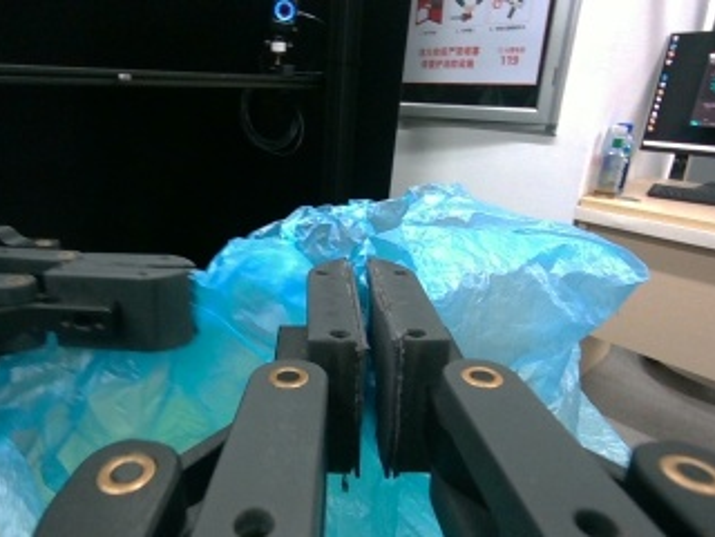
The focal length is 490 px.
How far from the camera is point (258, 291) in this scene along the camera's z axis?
0.473 feet

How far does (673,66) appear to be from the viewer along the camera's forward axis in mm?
1576

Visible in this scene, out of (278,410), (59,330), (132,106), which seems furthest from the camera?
(132,106)

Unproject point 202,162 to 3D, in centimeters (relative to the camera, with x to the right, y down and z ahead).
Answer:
(-47.4, -32.3, 144.0)

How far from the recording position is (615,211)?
1.405 metres

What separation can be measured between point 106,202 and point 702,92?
1.776 meters

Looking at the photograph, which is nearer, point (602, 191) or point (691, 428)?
point (602, 191)

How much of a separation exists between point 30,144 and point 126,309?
124.4cm

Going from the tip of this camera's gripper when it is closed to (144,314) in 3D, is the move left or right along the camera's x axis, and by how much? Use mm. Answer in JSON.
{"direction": "left", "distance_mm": 59}

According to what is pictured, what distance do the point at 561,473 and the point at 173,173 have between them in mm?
1478

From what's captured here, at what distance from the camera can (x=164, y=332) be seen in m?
0.134

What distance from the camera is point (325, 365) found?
80mm

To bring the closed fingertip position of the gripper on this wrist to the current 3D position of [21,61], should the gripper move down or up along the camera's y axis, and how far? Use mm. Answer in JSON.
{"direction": "up", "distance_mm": 478}

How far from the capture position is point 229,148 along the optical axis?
4.895 ft

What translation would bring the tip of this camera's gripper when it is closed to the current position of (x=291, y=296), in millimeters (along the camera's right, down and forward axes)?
(-19, 2, 34)

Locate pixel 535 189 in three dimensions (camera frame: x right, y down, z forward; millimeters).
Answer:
(539, -244, 1537)

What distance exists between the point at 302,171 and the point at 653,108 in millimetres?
1157

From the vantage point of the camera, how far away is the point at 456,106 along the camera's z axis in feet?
5.313

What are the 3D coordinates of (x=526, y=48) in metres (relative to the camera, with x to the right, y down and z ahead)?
(0.482, -0.636, 1.441)

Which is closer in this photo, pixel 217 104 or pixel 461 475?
pixel 461 475

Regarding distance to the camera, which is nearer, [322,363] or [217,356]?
[322,363]

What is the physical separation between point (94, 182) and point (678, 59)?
69.24 inches

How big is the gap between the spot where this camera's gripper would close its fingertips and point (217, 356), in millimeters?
59

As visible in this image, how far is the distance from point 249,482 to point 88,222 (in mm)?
1402

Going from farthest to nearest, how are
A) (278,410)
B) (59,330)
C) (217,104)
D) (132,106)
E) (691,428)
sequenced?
(691,428), (217,104), (132,106), (59,330), (278,410)

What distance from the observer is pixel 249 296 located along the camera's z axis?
0.144 metres

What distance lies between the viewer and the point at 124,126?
48.84 inches
